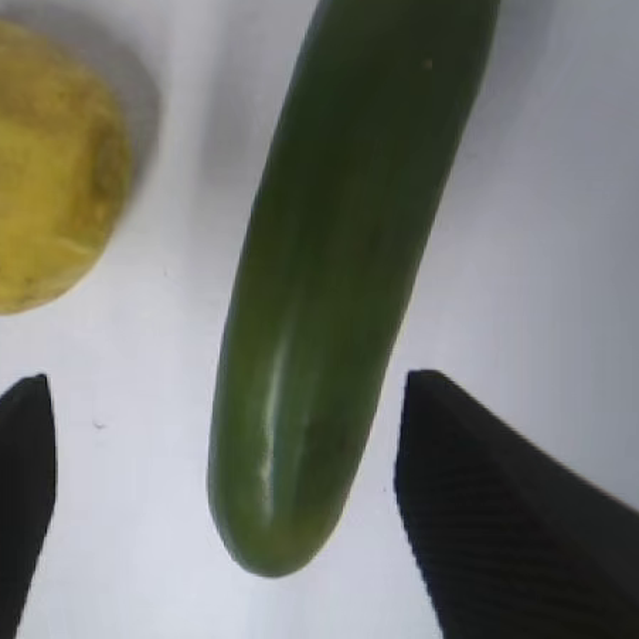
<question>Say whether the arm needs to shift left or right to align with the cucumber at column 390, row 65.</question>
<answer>right</answer>
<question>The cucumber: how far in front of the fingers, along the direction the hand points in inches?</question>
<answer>2.3 inches</answer>
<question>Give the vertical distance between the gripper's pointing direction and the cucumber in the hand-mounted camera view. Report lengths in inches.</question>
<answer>2.0 inches up</answer>
